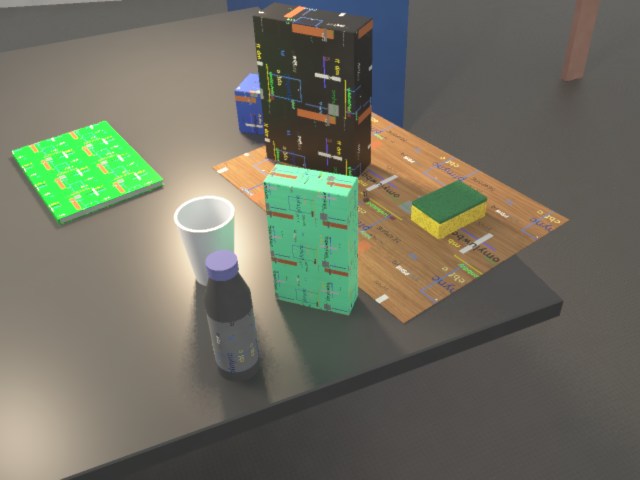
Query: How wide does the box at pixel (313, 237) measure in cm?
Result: About 9.7 cm.
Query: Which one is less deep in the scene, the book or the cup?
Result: The cup.
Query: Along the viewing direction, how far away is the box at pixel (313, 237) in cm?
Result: About 70.9 cm.
